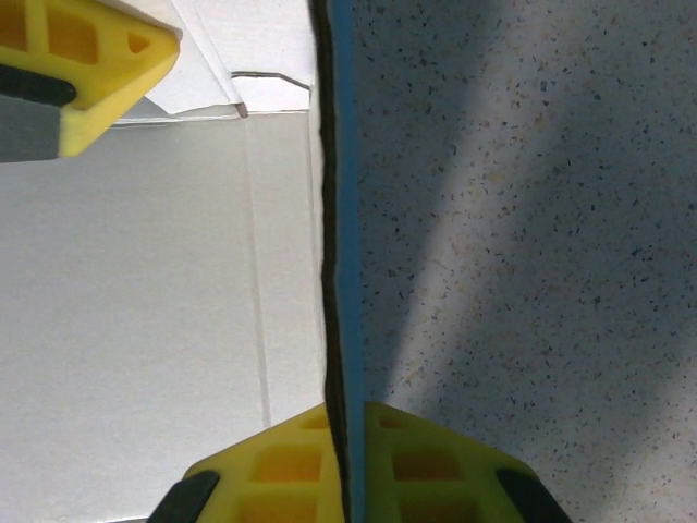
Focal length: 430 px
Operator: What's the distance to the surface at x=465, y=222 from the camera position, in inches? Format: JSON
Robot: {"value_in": 8.2}
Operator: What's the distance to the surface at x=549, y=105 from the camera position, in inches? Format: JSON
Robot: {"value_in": 7.9}
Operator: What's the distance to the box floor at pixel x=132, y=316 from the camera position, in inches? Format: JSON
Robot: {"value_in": 7.8}
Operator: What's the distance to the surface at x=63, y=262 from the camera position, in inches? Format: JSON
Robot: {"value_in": 7.5}
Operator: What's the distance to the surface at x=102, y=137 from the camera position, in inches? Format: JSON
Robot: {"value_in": 7.2}
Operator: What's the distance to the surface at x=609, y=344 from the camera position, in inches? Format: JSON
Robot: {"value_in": 8.9}
